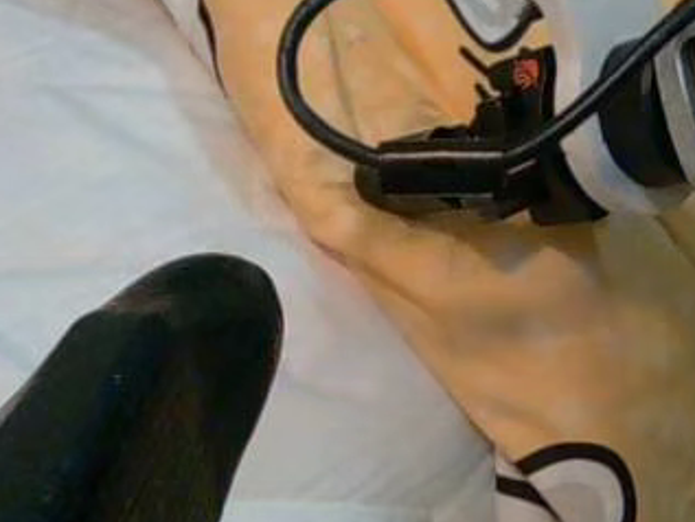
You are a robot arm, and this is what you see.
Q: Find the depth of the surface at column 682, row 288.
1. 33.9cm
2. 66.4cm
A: 1
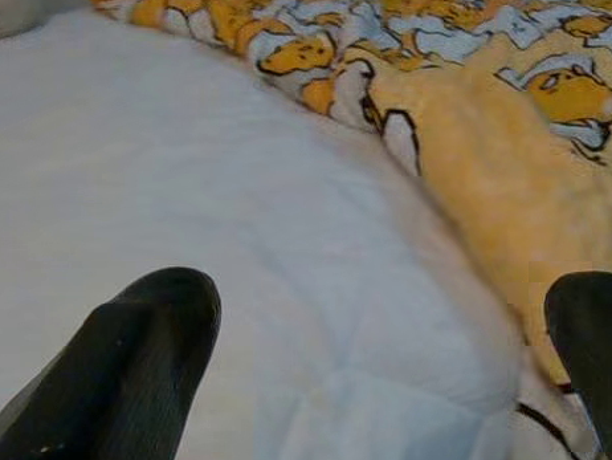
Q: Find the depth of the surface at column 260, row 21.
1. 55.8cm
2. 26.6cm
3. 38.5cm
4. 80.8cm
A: 4
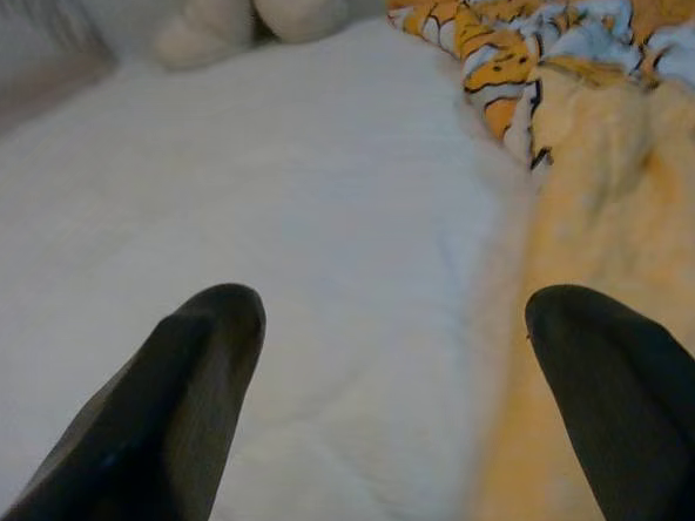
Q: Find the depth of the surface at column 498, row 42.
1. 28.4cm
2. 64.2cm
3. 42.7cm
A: 2
